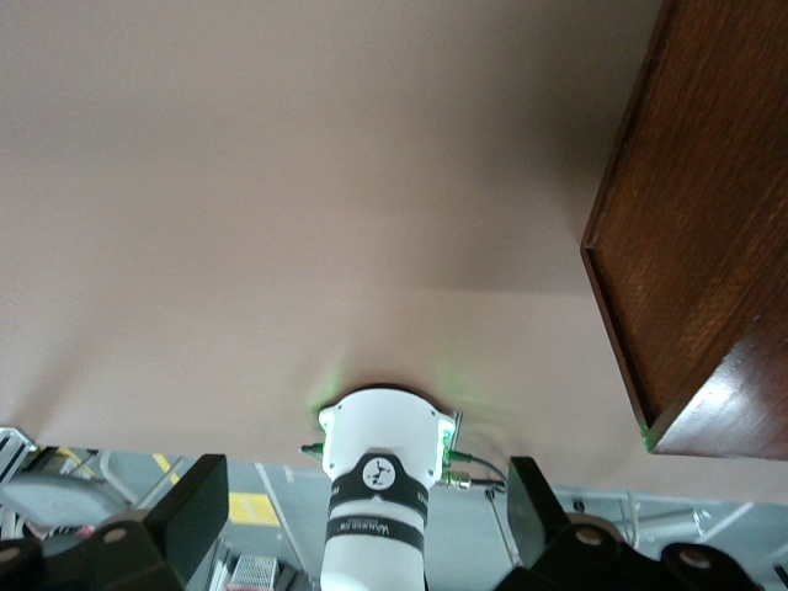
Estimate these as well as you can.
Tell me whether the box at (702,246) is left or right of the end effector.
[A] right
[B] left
A
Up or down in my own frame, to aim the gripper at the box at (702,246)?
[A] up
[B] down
A
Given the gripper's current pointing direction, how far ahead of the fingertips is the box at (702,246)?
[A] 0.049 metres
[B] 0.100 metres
B
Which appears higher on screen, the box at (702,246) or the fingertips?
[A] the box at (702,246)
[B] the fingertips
A
